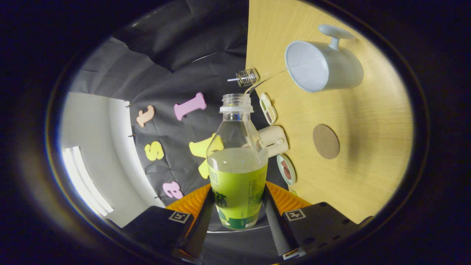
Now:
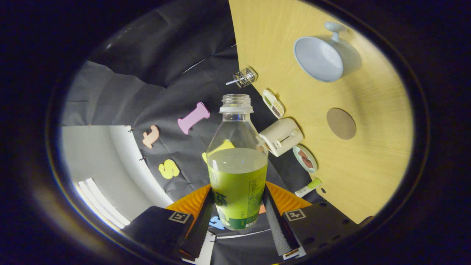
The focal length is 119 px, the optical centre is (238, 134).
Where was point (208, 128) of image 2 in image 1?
[201, 119]
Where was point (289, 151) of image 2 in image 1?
[272, 158]
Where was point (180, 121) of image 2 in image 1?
[176, 106]
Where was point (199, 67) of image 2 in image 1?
[210, 59]
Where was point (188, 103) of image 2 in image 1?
[188, 92]
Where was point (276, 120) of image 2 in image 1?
[267, 125]
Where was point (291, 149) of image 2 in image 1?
[275, 157]
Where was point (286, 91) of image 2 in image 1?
[281, 98]
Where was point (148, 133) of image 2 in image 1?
[143, 112]
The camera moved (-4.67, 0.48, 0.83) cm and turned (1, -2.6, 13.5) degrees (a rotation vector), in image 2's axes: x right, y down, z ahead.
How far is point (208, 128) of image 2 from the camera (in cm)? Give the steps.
Same point in image 1: (201, 119)
Lens distortion: small
Corrected for the turn = (201, 119) rotated by (-1, 2.6, -13.5) degrees = (205, 130)
Disparity in x = 205 - 208 = -3 px, too small to triangulate
Depth: about 86.1 cm
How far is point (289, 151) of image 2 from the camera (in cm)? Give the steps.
Same point in image 1: (272, 158)
Lens distortion: too large to triangulate
Depth: about 76.4 cm
